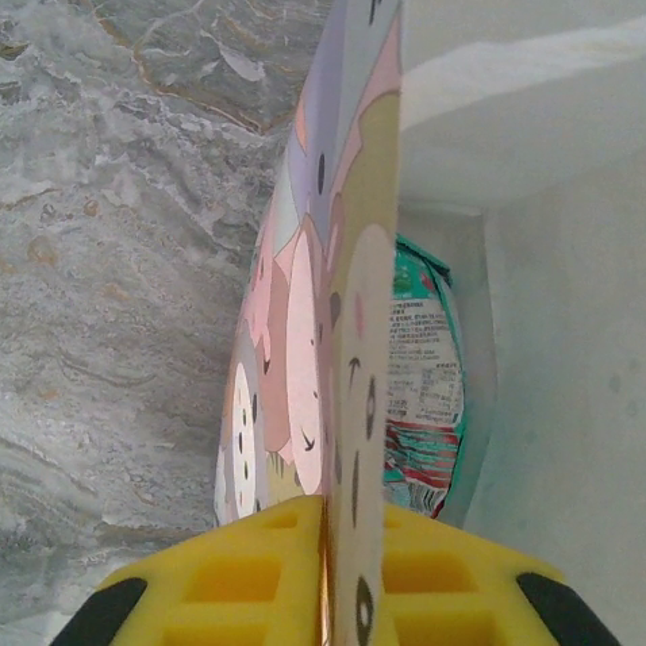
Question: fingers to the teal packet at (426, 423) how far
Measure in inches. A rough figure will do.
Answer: Roughly 6 in

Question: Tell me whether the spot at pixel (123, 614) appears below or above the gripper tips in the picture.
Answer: Below

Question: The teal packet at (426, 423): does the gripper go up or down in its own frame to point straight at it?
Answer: Down

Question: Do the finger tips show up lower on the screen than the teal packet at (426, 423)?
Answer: Yes

